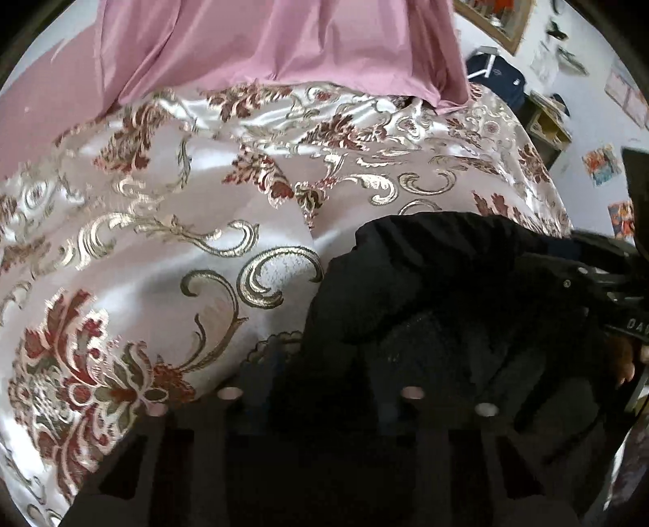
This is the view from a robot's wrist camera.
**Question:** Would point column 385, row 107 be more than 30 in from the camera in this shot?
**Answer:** no

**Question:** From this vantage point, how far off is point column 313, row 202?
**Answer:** approx. 0.256 m

